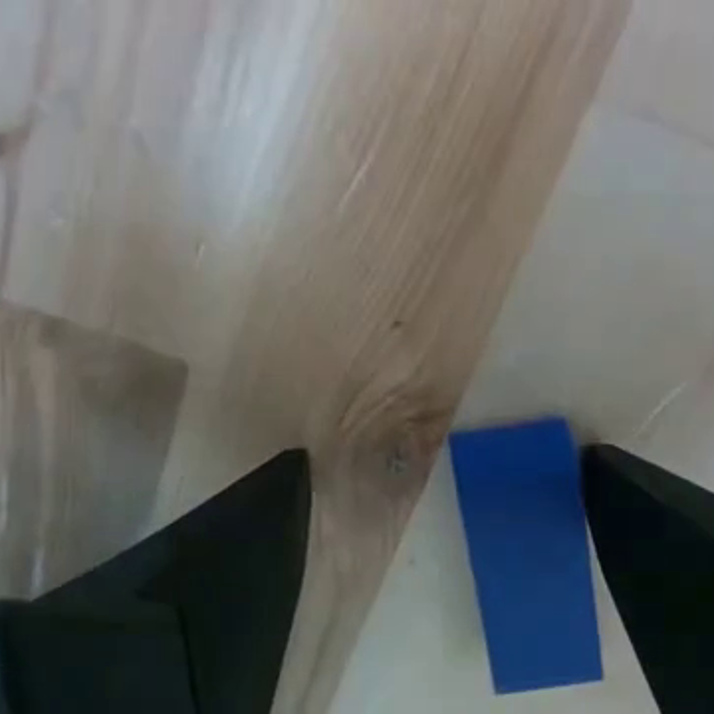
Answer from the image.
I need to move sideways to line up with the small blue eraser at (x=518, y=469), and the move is 0.011 metres right.
